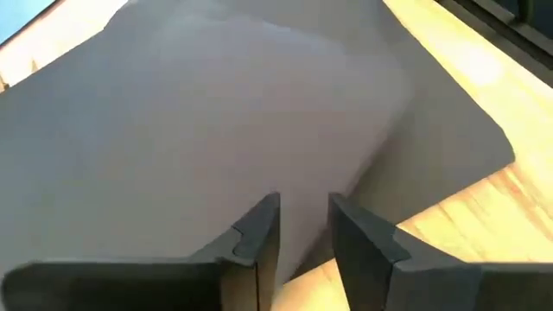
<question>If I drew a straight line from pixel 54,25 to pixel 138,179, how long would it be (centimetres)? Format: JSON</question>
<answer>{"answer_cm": 18.3}</answer>
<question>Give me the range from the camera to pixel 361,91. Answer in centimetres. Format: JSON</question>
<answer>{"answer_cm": 15.8}</answer>
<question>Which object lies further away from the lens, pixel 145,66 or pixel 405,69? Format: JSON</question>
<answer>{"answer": "pixel 145,66"}</answer>
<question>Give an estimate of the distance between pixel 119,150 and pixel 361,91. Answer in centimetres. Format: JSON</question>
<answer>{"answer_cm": 16.2}</answer>
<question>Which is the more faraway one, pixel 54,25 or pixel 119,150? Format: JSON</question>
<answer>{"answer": "pixel 54,25"}</answer>
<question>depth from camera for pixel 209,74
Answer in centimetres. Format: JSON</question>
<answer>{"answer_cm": 18.8}</answer>
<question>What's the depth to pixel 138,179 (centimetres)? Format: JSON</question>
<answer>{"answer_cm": 17.9}</answer>
